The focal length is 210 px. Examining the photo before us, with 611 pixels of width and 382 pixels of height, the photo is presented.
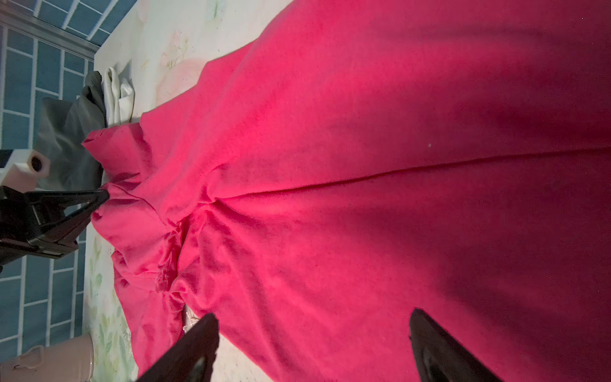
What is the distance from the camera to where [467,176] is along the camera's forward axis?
0.102 m

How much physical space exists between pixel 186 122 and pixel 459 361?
0.270 metres

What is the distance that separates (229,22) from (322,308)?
0.865ft

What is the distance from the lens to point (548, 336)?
8.6 cm

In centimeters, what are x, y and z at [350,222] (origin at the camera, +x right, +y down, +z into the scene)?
(2.6, 1.4, 13.5)

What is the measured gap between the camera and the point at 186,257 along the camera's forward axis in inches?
9.48

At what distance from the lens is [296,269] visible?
0.159 meters

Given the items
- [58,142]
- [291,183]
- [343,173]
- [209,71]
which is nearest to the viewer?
[343,173]

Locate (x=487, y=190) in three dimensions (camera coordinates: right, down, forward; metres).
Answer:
(0.081, -0.003, 0.098)

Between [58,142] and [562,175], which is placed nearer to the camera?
[562,175]

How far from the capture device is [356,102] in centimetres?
13.2

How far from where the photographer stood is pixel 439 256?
10.8 cm

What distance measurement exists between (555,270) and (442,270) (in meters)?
0.039

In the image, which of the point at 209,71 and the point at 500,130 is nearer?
the point at 500,130

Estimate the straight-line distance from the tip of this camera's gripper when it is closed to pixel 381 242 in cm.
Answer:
5.9

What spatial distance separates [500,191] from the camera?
9.6cm

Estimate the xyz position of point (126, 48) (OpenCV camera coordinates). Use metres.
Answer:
(-0.331, -0.253, 0.388)

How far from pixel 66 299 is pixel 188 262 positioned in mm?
592

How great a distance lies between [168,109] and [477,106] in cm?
31.0

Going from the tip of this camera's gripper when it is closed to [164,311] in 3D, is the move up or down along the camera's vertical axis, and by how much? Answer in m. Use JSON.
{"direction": "down", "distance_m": 0.081}

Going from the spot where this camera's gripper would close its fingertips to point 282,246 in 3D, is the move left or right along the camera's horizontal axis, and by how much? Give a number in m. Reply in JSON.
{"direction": "left", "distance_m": 0.020}

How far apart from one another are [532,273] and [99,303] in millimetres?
658

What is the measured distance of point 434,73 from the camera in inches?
4.26

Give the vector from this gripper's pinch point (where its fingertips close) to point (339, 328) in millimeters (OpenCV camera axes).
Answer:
(21, 29, 45)

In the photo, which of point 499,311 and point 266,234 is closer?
point 499,311

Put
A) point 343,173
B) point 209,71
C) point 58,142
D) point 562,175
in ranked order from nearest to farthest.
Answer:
point 562,175, point 343,173, point 209,71, point 58,142

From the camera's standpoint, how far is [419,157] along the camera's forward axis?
11.2 cm
